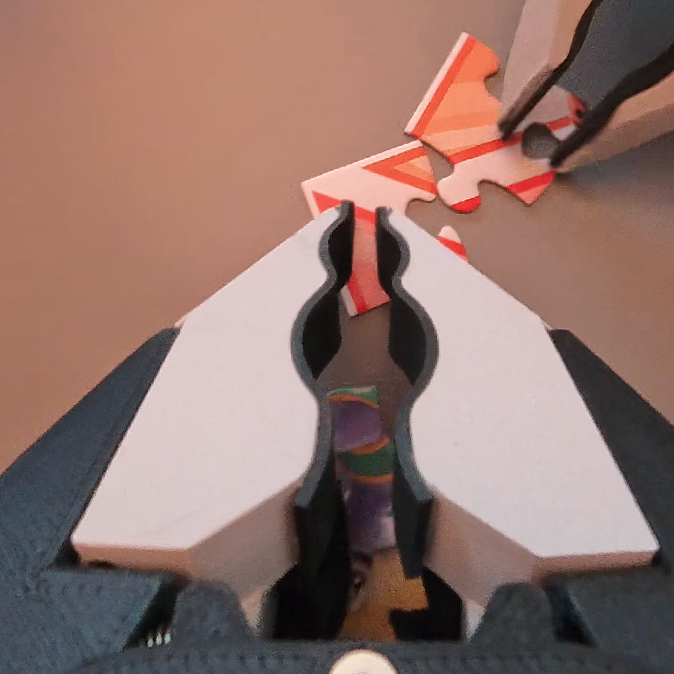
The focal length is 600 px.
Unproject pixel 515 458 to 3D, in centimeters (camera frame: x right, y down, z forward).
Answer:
(2.2, 1.4, 7.5)

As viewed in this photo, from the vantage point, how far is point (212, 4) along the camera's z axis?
0.155 m

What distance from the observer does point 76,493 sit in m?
0.074

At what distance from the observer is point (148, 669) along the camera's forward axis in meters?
0.055

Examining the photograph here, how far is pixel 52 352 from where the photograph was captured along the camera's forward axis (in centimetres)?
15.5

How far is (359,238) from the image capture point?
6.00 inches

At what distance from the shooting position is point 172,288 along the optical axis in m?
0.154

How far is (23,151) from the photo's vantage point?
0.510ft

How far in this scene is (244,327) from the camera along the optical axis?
0.097m

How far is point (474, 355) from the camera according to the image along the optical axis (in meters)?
0.090
